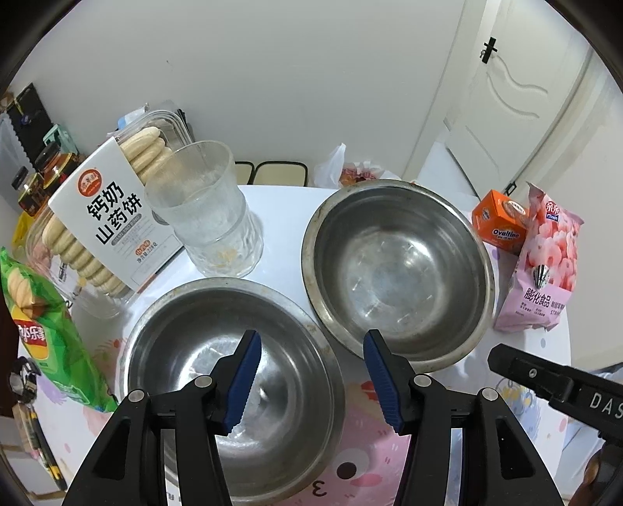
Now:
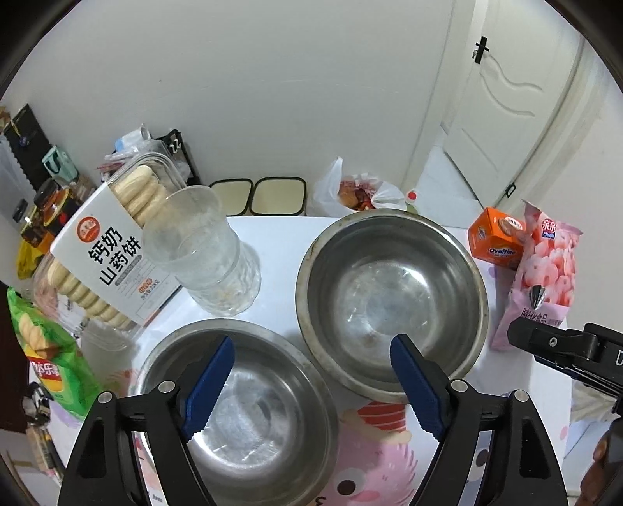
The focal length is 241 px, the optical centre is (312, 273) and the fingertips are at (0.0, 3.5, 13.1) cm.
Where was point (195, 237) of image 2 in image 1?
[200, 193]
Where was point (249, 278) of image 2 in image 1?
[252, 240]
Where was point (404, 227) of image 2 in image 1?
[410, 199]
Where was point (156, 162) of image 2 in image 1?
[165, 121]
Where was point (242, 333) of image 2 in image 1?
[243, 292]
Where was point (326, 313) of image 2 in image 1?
[331, 279]
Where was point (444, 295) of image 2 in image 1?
[450, 271]
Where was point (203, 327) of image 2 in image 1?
[202, 286]
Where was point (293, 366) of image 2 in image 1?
[297, 329]
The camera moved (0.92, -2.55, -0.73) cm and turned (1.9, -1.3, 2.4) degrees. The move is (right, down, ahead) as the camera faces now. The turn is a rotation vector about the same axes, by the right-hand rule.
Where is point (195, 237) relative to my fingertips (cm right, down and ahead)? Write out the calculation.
In image 1: (200, 193)
Lens distortion: too large to triangulate
Depth ≈ 19.4 cm
Right of the camera ≈ -10.4 cm
Down from the camera ≈ -3.2 cm
From the fingertips = (right, down, depth) - fingertips = (-10.4, -3.2, 19.4) - (0.0, 3.5, 13.1) = (-10.4, -6.7, 6.3) cm
Between the fingers? no
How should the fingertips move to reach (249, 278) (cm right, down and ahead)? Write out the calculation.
In image 1: (252, 240)
Lens distortion: small
Without the rotation = (252, 240) rotated by (-1.9, 1.3, -2.4) degrees = (257, 251)
Parallax in y = 251 - 278 = -27 px
Pixels from centre = 251 - 273 = -22 px
Depth = (focal length * move down - pixels from centre * move ahead) / parallax = (241 * (-2.55) - (-22) * (-0.73)) / (-27) = (-614.55 - 16.06) / (-27) = -630.61 / (-27) = 23.4 cm
Right of the camera ≈ -6.3 cm
Down from the camera ≈ 0.5 cm
From the fingertips = (right, down, depth) - fingertips = (-6.3, 0.5, 23.4) - (0.0, 3.5, 13.1) = (-6.3, -3.0, 10.3) cm
Between the fingers? no
